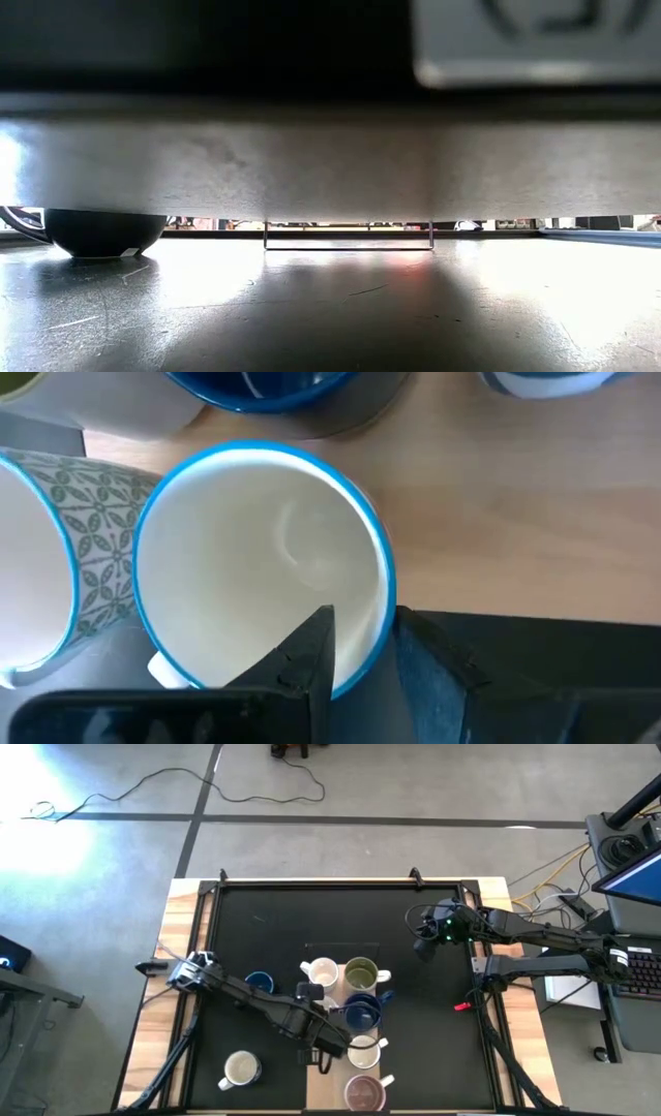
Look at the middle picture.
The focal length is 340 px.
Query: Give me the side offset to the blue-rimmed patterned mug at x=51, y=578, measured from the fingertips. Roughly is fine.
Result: Left: 13 centimetres.
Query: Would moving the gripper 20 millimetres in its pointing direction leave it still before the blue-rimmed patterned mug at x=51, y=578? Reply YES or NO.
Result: YES.
